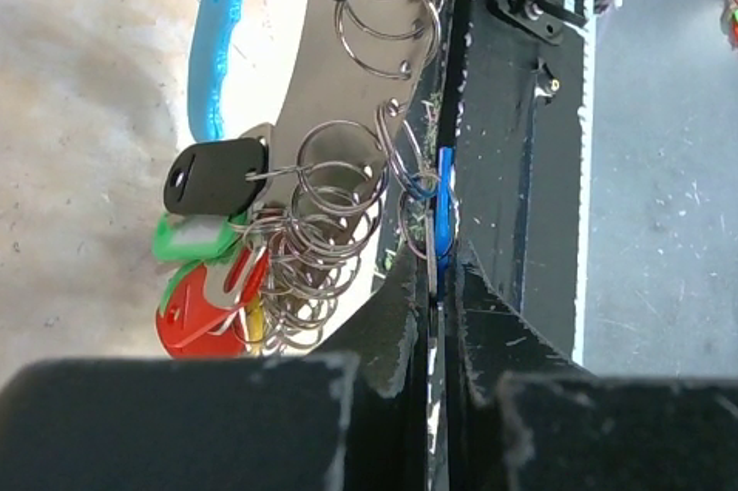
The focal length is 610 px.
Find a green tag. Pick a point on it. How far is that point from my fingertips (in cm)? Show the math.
Where the fingertips would meet: at (440, 255), depth: about 14.9 cm
Green tag: at (201, 237), depth: about 16.4 cm
Ahead = object depth - fingertip depth = 16.4 - 14.9 = 1.5 cm
Right of the fingertips: about -6.5 cm
Down from the fingertips: about -0.3 cm
Total distance = sqrt(ahead^2 + right^2 + down^2) = sqrt(1.5^2 + (-6.5)^2 + (-0.3)^2) = 6.7 cm
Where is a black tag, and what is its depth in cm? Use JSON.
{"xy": [207, 182], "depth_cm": 16.8}
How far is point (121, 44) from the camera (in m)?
0.24
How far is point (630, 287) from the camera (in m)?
0.44
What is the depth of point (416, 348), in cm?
8.2
